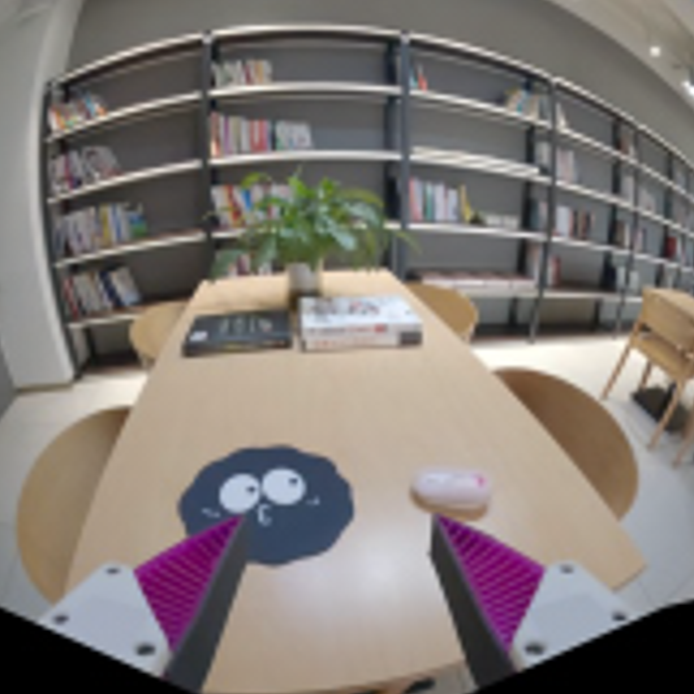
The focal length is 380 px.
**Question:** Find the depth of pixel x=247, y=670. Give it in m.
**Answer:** 0.23 meters

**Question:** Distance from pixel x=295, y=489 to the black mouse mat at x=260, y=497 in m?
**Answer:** 0.05 meters

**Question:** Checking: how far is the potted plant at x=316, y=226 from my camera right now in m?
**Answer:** 0.88 meters

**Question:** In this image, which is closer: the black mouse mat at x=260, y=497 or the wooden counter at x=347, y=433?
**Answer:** The black mouse mat

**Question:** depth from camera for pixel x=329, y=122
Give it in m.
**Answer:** 2.05 meters

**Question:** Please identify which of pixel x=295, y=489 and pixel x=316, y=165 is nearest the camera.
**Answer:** Pixel x=295, y=489

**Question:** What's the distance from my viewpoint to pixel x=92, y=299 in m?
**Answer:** 2.06 meters

